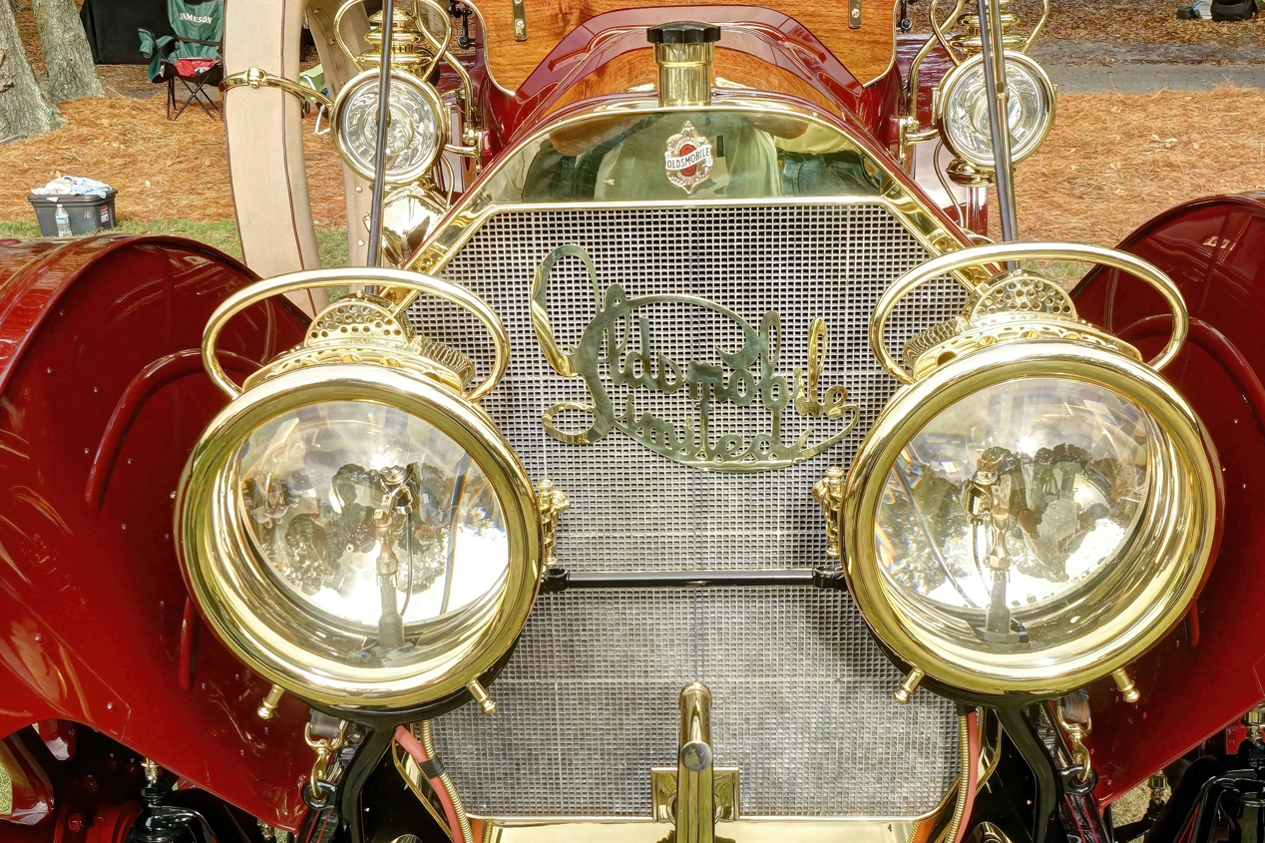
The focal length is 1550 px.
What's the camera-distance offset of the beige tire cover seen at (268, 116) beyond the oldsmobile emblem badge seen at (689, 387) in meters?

Approx. 1.17 metres.

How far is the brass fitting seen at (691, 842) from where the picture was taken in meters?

Approx. 1.44 metres.

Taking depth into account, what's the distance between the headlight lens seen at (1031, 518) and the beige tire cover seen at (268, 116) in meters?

Approx. 1.78 metres.

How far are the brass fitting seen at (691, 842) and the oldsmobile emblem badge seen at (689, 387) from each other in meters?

Approx. 0.44 metres.

